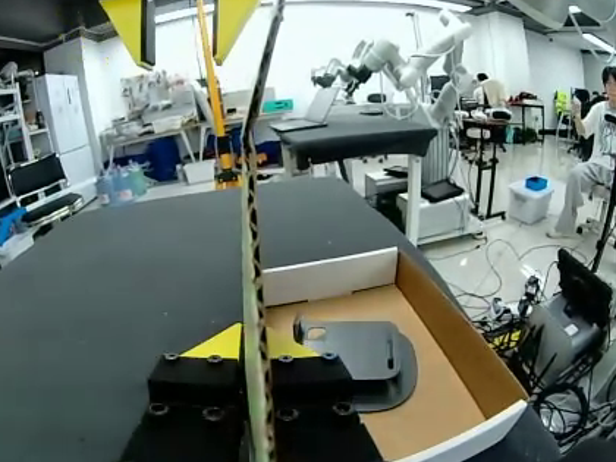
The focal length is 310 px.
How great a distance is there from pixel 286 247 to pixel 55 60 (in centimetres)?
527.4

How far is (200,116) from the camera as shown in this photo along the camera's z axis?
13.209 ft

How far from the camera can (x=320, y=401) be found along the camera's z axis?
76 millimetres

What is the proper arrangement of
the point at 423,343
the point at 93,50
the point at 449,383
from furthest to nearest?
1. the point at 93,50
2. the point at 423,343
3. the point at 449,383

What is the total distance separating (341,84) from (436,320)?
201.3 centimetres

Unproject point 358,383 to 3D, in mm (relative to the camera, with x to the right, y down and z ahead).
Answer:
(35, 95, 176)

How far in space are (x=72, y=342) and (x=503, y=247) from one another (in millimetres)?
2149

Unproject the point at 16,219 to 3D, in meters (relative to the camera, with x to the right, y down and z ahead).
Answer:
(-1.418, -0.035, 1.026)

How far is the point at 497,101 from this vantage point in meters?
4.19

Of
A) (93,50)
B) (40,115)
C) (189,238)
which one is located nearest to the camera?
(189,238)

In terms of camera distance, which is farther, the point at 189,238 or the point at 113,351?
the point at 189,238

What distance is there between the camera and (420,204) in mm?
1684

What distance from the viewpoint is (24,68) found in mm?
2641

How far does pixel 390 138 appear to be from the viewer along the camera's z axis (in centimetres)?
130.7

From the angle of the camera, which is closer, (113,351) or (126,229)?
(113,351)

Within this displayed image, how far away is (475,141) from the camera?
3794mm

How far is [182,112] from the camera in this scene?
13.899 ft

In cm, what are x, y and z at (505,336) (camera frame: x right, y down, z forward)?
(82.4, 43.0, 102.7)

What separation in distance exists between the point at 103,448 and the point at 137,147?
15.540 ft

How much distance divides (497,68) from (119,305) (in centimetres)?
657.1

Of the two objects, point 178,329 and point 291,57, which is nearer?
point 178,329

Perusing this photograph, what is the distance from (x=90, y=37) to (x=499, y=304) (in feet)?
18.90

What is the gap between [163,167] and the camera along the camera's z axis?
13.215ft
